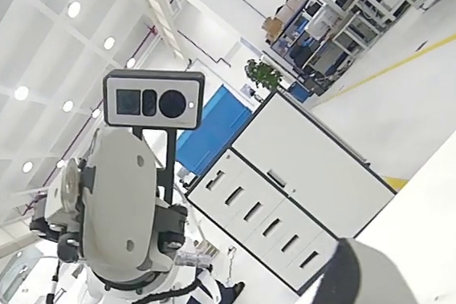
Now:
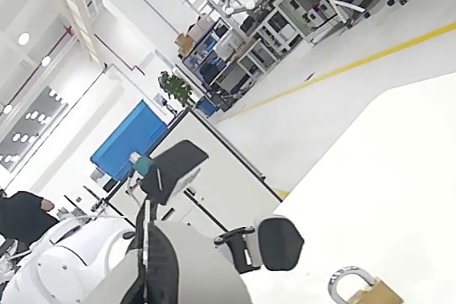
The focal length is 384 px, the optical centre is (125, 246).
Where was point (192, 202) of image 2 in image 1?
[281, 195]
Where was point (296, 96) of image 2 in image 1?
[410, 68]
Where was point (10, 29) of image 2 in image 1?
[96, 35]
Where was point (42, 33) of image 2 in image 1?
[126, 35]
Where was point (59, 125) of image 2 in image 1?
hidden
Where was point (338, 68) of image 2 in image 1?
out of view
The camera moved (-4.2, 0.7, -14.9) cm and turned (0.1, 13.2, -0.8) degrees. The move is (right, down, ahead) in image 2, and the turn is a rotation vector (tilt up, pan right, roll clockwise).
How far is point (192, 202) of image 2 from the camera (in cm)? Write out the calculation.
In image 1: (281, 195)
Lens distortion: small
Without the rotation = (281, 195) rotated by (-0.1, -13.2, 0.8) degrees = (186, 200)
Parallax in x = 186 − 192 = -6 px, too small to triangulate
Depth by eye ≈ 243.8 cm
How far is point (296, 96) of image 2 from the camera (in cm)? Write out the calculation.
In image 1: (410, 68)
Lens distortion: too large to triangulate
Depth by eye ≈ 405.9 cm
